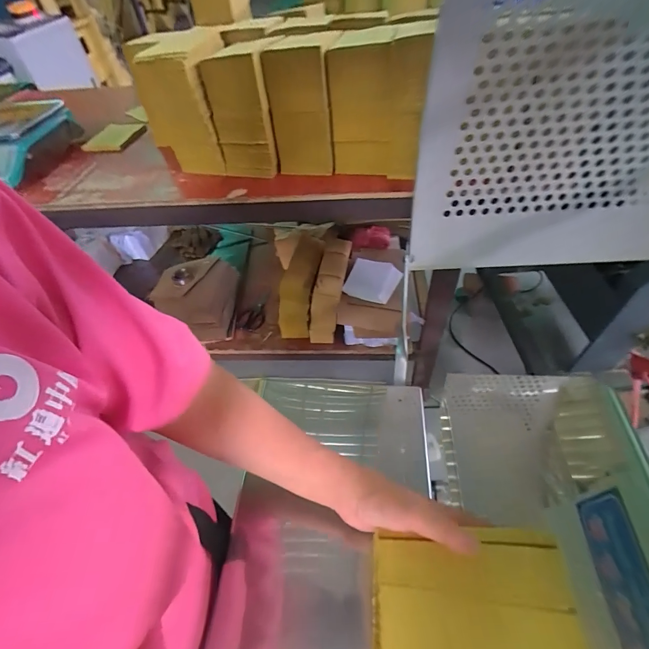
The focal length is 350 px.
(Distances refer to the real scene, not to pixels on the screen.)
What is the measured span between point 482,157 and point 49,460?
1.865ft

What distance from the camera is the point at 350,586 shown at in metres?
0.73

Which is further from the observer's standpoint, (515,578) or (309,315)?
(309,315)

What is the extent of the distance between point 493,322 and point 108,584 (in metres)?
1.56

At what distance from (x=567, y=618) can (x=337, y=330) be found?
2.807ft

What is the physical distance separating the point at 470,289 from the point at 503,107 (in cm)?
111.2

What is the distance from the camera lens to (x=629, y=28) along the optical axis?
0.36 metres

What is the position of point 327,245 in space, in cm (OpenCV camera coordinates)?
(1.0, -24.7, 108.3)

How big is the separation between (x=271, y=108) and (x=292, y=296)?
0.47m

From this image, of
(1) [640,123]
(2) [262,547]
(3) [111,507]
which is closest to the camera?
(3) [111,507]

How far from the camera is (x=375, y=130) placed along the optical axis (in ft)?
2.20

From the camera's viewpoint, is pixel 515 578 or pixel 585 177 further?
pixel 585 177

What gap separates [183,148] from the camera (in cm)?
78.3

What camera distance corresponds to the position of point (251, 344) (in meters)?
1.11

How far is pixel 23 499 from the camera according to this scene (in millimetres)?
153

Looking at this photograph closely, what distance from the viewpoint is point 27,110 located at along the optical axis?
0.88 meters

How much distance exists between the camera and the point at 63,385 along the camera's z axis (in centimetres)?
17.9

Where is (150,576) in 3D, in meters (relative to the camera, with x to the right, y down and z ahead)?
(-0.114, 0.166, 0.229)

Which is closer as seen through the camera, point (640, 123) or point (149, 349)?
point (149, 349)

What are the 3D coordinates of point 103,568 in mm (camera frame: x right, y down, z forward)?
(-122, 135, 192)

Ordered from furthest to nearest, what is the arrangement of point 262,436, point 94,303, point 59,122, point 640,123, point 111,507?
point 59,122 → point 640,123 → point 262,436 → point 94,303 → point 111,507

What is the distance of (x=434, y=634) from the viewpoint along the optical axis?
28.2 centimetres

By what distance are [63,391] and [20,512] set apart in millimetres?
55
